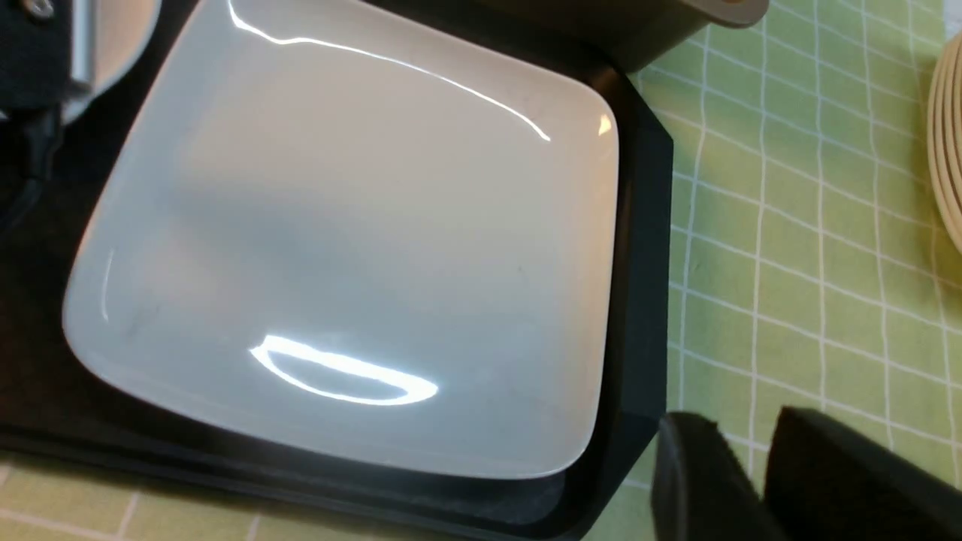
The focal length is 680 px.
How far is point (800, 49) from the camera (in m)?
0.53
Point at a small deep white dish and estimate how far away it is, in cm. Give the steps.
Pixel: (339, 290)
Edges: (114, 170), (608, 296)
Apparent size = √((608 - 114)² + (296 - 170)²) = 510 px
Actual size ≈ 24.6 cm
Distance from the camera = focal length × actual size / apparent size = 680 × 24.6 / 510 = 32.8 cm
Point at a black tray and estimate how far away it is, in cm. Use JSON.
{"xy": [71, 419], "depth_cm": 27.7}
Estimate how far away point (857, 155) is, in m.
0.50
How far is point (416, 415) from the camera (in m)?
0.32
